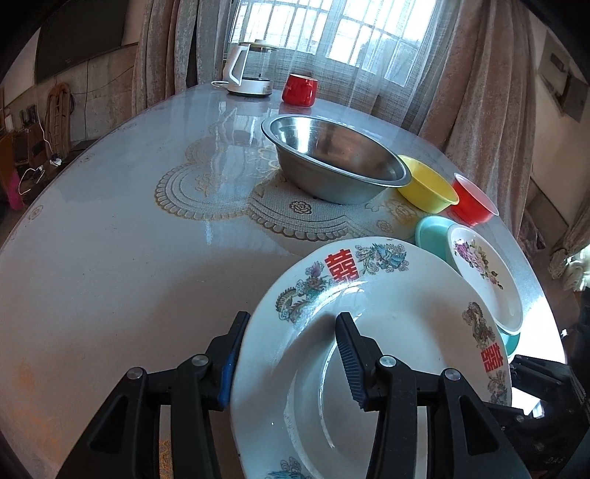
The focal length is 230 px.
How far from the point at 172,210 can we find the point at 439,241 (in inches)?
11.20

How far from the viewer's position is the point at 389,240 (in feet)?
0.494

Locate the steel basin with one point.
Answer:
(334,162)

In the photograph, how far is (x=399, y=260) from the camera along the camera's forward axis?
14.8cm

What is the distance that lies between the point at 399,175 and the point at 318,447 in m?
0.257

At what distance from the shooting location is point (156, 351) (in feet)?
0.342

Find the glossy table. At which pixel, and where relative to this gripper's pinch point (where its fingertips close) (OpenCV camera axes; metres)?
(121, 236), offset (-0.139, -0.052, 0.015)

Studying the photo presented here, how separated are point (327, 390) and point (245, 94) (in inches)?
26.28

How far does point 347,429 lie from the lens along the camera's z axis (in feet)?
0.309

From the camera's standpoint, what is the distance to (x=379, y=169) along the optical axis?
0.261 metres

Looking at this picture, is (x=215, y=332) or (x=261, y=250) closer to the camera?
(x=215, y=332)

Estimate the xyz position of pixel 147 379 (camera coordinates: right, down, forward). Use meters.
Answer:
(-0.055, 0.046, 0.063)

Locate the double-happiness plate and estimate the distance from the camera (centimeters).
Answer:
(424,325), 14.5 centimeters

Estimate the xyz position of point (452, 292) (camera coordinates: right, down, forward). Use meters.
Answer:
(0.125, 0.027, 0.145)

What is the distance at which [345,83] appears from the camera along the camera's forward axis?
2.640 ft

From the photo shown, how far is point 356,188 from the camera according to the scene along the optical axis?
0.634 ft

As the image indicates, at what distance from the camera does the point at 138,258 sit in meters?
0.138

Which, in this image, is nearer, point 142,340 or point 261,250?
point 142,340

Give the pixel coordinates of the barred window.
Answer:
(354,33)

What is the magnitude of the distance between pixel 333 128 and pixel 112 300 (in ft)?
1.029

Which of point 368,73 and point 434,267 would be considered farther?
point 368,73
